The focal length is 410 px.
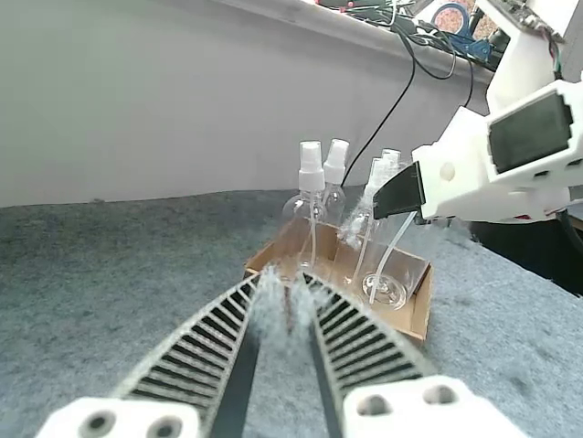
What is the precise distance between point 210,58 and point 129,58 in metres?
0.093

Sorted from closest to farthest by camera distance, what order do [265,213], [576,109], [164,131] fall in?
[576,109]
[164,131]
[265,213]

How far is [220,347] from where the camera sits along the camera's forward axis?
0.102 meters

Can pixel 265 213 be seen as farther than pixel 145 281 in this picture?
Yes

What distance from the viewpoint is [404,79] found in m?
0.710

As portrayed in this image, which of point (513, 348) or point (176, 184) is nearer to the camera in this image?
point (513, 348)

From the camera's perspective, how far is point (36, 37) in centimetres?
36.7

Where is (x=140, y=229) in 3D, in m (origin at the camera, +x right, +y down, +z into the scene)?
(-0.164, 0.011, 0.447)

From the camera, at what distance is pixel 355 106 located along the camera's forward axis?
0.665 m

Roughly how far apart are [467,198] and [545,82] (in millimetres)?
66

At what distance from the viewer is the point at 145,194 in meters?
0.507

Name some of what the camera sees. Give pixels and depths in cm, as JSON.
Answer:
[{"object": "plain pale wall", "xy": [137, 90], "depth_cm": 44.4}]

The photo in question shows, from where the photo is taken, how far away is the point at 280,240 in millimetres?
406

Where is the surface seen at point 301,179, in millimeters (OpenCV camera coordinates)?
(8, -34, 351)

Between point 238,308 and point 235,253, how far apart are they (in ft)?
1.089

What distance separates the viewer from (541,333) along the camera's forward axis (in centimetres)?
44.2

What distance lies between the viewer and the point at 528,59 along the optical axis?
0.195 metres

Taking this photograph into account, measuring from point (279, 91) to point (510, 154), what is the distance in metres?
0.429
